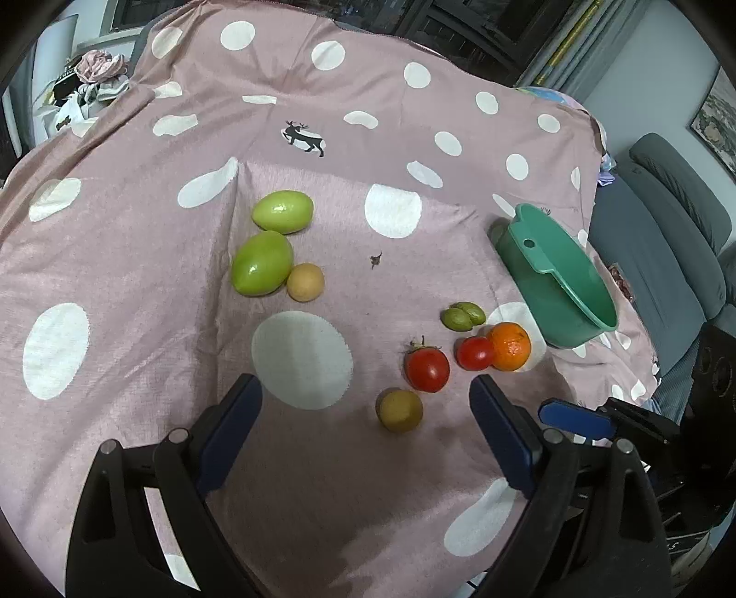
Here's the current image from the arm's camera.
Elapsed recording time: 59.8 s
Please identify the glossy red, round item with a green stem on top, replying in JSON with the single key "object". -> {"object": "tomato"}
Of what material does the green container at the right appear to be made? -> Plastic
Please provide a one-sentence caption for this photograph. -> Assorted produce and a green basin rest on a pink polka-dot cloth in front of a dark gripper.
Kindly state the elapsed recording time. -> The elapsed recording time is 59.8 s.
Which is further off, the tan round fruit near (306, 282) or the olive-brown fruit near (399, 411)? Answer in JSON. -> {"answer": "tan round fruit"}
